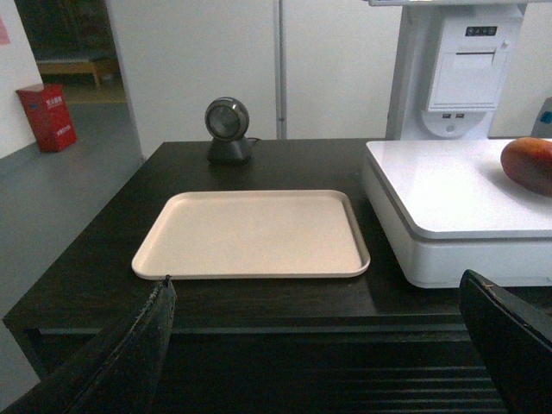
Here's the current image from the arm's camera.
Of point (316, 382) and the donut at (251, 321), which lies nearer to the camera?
No donut in view

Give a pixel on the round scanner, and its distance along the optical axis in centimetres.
(228, 129), 72 cm

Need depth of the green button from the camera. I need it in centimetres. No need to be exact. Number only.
Not visible

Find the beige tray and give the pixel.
(252, 234)

